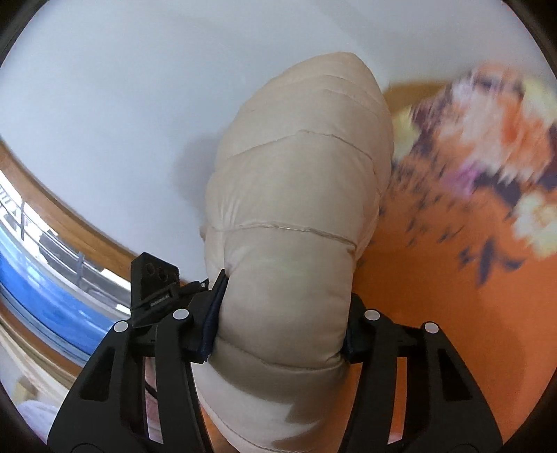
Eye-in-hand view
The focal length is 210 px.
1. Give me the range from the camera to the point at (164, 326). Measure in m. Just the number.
0.070
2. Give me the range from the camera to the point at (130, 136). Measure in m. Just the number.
0.366
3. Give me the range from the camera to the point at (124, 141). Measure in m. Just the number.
0.367
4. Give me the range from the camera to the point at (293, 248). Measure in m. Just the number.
0.081
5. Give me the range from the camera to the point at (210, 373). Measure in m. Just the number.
0.078
